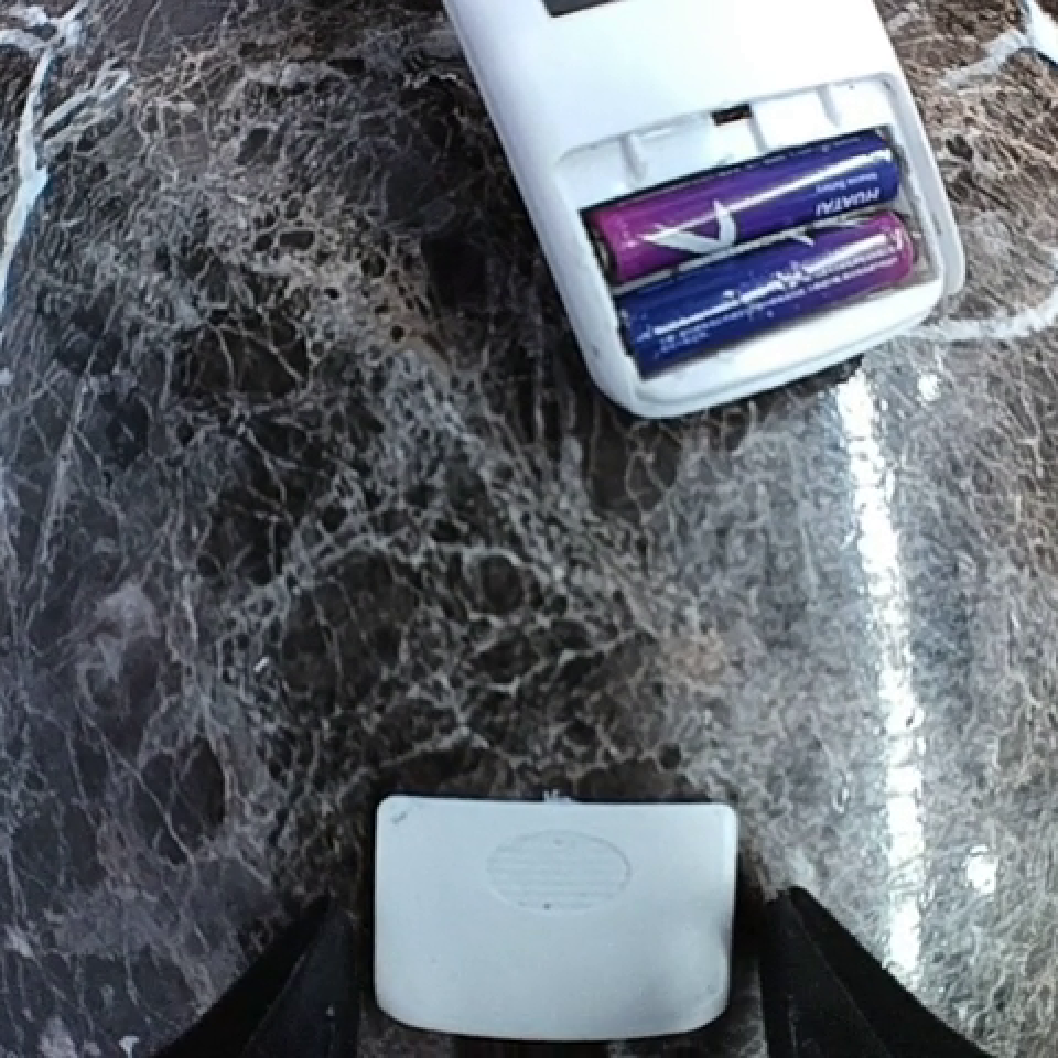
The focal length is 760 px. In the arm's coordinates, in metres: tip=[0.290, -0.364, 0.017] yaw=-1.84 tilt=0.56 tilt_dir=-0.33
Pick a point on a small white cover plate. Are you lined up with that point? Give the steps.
Small white cover plate: pixel (554, 915)
Spot straight below the gripper: (564, 933)
Offset right in the picture: about -0.001 m
Offset up in the picture: about 0.004 m
Picture right, in the arm's axes = (cos(yaw), sin(yaw)) = (cos(-1.84), sin(-1.84)) = (-0.266, -0.964)
Picture up, in the arm's axes = (-sin(yaw), cos(yaw)) = (0.964, -0.266)
Move = offset right * picture right + offset up * picture up = -0.001 * (-0.266, -0.964) + 0.004 * (0.964, -0.266) = (0.004, 0.000) m
Target = tip + move = (0.290, -0.364) + (0.004, 0.000) = (0.294, -0.364) m
Length of the move = sqrt(0.004^2 + 0.000^2) = 0.004 m
Lined up (within 0.02 m)? 0.004 < 0.02, so yes
